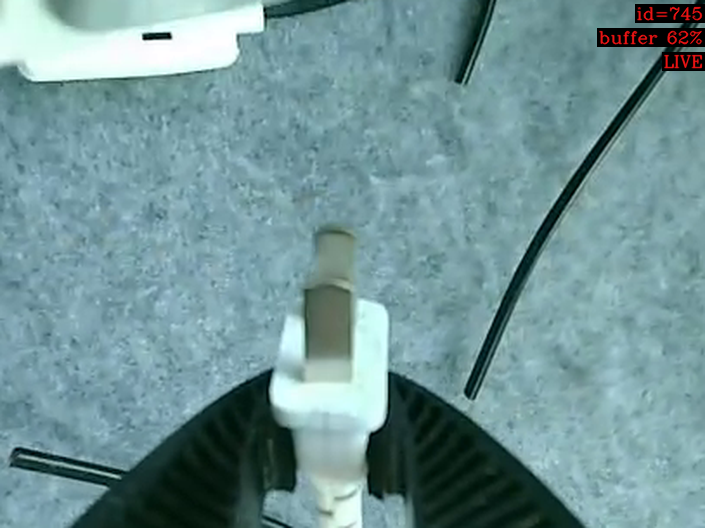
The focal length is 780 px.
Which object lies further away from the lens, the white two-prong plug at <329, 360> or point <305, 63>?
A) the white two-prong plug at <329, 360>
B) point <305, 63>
B)
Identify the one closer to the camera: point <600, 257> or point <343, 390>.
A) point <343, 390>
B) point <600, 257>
A)
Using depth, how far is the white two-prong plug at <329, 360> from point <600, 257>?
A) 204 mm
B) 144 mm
B)
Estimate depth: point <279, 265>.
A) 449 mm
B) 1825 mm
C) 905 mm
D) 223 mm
D)
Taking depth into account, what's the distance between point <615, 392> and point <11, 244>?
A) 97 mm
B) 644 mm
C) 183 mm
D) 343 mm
C)
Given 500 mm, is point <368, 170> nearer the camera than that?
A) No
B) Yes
B)
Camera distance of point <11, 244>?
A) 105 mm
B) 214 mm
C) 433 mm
B)
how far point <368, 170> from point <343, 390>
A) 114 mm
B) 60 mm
A)
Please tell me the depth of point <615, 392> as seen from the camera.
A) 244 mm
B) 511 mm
A)
